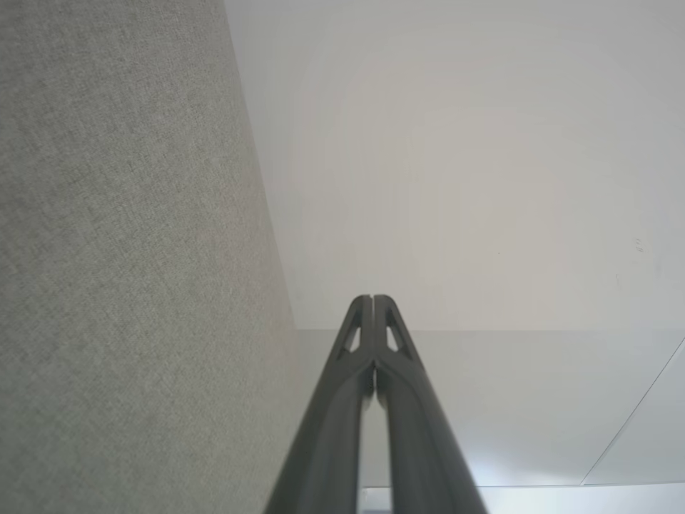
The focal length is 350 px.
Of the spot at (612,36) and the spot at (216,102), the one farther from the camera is the spot at (612,36).
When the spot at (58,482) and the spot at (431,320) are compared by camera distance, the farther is the spot at (431,320).
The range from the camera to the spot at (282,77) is 0.52 m.
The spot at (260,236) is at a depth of 0.38 m.
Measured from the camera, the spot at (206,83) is 0.26 m away.
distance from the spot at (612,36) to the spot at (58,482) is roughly 0.63 m
